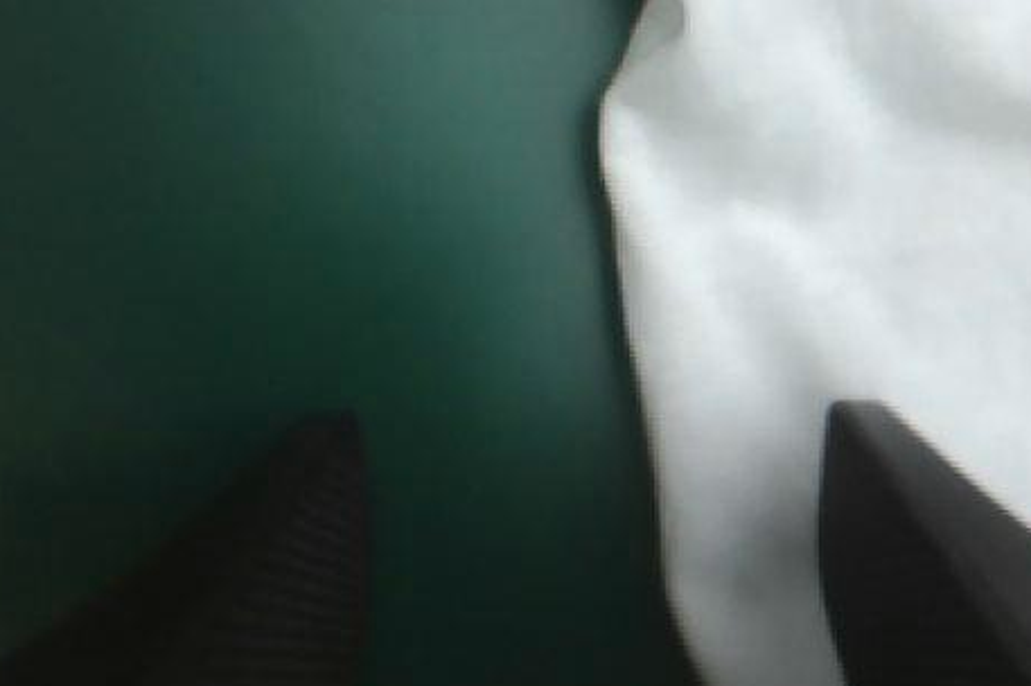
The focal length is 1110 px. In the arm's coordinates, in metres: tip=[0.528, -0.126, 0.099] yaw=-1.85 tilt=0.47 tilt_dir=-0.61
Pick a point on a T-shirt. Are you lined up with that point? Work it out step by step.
T-shirt: pixel (953, 159)
Going straight down, the gripper lands at: (577, 465)
Error right in the picture: about 0.049 m
Error up in the picture: about 0.036 m
Picture right, in the arm's axes = (cos(yaw), sin(yaw)) = (cos(-1.85), sin(-1.85)) = (-0.276, -0.961)
Picture up, in the arm's axes = (-sin(yaw), cos(yaw)) = (0.961, -0.276)
Move = error right * picture right + error up * picture up = 0.049 * (-0.276, -0.961) + 0.036 * (0.961, -0.276) = (0.021, -0.057) m
New position = tip + move = (0.528, -0.126) + (0.021, -0.057) = (0.549, -0.183) m
Length of the move = sqrt(0.021^2 + (-0.057)^2) = 0.061 m
Lined up (within 0.02 m)? 0.061 >= 0.02, so no
